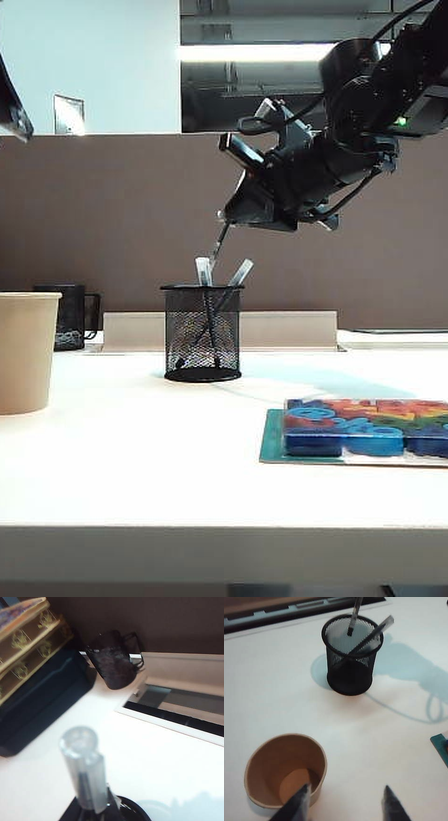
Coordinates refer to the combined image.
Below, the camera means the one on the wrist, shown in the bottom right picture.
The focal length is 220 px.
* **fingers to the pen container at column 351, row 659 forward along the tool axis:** 230 mm
